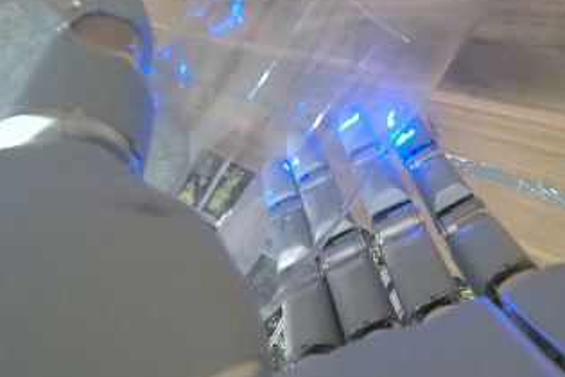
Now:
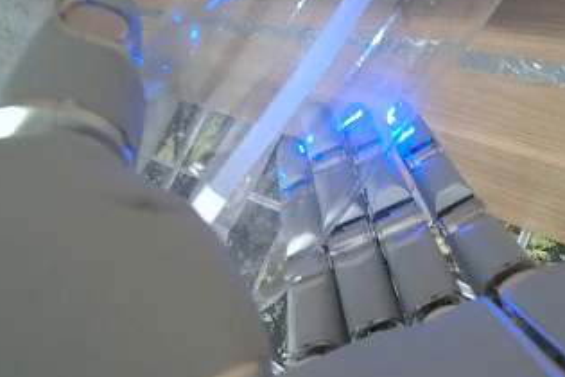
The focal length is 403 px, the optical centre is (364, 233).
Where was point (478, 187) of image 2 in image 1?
hidden
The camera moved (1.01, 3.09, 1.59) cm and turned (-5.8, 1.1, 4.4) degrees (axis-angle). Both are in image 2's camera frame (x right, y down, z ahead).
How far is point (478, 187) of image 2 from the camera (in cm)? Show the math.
Same point in image 1: hidden, so can't triangulate
Depth ≈ 43.4 cm
